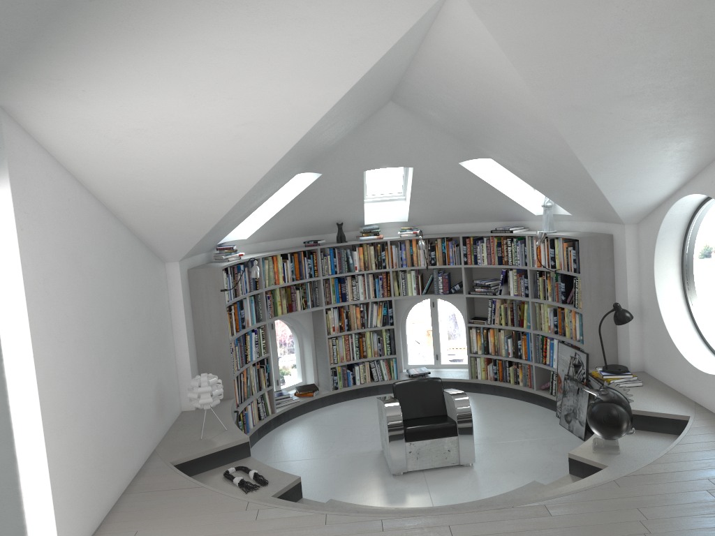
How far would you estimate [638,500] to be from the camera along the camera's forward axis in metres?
3.78

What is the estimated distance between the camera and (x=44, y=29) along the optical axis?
2.72 meters

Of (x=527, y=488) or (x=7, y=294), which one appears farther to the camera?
(x=527, y=488)

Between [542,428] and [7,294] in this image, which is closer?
[7,294]

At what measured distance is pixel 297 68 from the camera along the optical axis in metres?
3.15

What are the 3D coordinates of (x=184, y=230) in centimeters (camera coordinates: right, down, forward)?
(-145, -16, 518)

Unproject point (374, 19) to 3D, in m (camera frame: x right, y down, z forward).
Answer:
(0.08, -1.06, 2.85)

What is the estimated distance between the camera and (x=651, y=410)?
5.15 meters

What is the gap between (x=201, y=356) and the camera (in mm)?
6313

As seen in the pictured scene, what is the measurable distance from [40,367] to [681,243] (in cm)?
533

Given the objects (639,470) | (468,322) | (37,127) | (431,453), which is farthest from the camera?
(468,322)

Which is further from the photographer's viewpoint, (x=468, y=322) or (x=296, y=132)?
(x=468, y=322)

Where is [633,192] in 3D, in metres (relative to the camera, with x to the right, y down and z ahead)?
(2.33, -0.48, 5.23)

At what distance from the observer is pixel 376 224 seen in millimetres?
8216

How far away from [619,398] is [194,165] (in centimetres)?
360

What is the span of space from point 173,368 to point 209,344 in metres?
0.49

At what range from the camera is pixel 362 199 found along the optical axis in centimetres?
762

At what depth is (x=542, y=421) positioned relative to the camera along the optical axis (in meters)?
6.87

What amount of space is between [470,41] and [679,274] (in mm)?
3751

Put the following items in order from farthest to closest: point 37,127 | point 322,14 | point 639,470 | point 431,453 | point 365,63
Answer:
point 431,453
point 639,470
point 37,127
point 365,63
point 322,14

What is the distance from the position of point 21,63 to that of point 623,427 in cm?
461

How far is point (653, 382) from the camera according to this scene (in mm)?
5807

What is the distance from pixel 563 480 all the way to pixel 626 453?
524 millimetres
